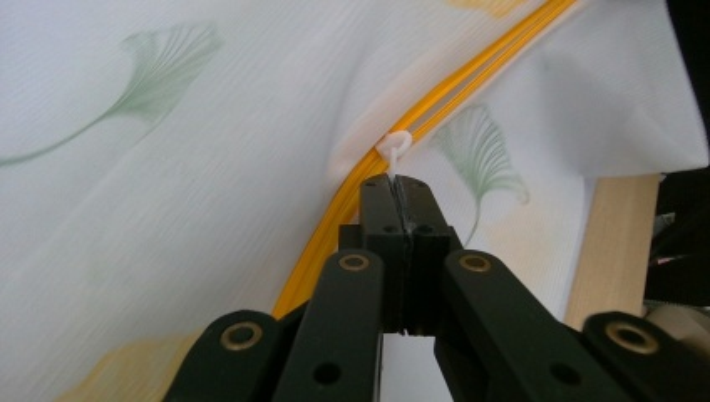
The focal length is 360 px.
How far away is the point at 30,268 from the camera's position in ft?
0.283

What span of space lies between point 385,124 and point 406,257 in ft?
0.187

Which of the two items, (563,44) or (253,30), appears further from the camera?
(563,44)

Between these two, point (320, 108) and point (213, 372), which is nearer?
point (213, 372)

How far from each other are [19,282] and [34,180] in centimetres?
2.5

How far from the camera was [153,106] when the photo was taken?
0.351ft

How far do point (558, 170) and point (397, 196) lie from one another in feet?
0.377

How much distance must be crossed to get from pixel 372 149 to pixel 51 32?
98 mm

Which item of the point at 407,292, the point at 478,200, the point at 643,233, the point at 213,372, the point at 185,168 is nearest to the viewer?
the point at 213,372

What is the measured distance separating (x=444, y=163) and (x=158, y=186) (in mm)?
104

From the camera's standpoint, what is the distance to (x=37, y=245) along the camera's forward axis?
0.288 ft

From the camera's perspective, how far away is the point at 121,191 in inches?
3.86

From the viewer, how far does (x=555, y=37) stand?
17.9 cm

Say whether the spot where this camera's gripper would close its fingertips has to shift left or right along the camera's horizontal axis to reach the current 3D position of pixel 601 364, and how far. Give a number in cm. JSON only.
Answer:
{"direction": "right", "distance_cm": 2.7}

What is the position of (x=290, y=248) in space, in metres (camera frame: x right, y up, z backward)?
(-0.018, -0.013, -0.103)

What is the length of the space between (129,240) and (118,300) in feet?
0.051

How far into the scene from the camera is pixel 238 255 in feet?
0.331

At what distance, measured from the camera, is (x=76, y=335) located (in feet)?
0.285

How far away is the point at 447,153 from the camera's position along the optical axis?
150 millimetres

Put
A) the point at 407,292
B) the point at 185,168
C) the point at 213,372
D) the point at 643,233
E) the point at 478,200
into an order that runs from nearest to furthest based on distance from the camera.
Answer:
the point at 213,372
the point at 407,292
the point at 185,168
the point at 478,200
the point at 643,233

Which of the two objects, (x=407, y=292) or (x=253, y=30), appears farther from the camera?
(x=253, y=30)

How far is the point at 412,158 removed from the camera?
5.10 inches

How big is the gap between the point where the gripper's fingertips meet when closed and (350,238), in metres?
0.023

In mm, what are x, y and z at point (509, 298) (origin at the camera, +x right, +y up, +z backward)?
(26, -16, -61)

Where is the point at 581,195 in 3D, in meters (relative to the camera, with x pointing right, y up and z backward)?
(0.111, 0.003, -0.176)

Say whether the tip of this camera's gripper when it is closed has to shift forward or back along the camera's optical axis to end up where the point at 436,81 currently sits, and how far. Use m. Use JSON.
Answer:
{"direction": "forward", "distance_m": 0.027}

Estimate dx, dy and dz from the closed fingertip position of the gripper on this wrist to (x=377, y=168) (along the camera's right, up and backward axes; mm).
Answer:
(-3, 13, -7)
